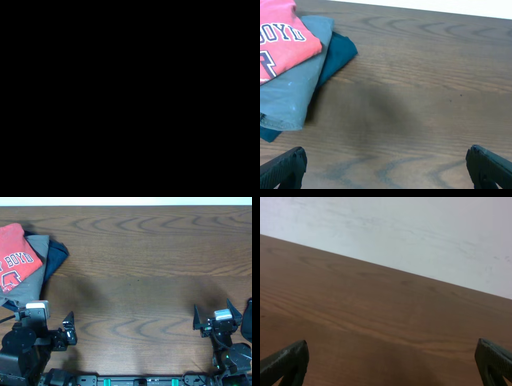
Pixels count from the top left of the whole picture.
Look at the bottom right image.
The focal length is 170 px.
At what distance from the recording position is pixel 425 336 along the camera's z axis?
1.157 ft

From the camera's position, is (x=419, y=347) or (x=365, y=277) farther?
(x=365, y=277)

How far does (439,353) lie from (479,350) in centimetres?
25.1

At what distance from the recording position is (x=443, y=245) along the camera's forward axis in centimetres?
55.5

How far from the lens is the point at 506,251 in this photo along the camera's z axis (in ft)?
1.766

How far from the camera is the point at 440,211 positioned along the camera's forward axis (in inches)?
20.22

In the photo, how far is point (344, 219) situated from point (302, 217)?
14.8cm

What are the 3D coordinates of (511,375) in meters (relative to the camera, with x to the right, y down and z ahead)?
(0.051, 0.034, 0.067)

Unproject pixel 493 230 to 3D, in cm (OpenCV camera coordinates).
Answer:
(33.4, -19.0, 51.6)

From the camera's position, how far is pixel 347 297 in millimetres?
411

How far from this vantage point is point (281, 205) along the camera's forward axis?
57.1cm

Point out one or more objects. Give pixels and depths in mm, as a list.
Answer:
- white wall (434, 234): 544 mm

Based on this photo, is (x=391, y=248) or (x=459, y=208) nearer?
(x=459, y=208)

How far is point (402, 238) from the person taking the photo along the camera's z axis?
0.565 metres

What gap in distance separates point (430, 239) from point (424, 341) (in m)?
0.352

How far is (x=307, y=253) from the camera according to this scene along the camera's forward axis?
1.871ft

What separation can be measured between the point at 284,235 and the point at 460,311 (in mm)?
647

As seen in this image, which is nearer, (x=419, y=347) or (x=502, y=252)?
(x=419, y=347)
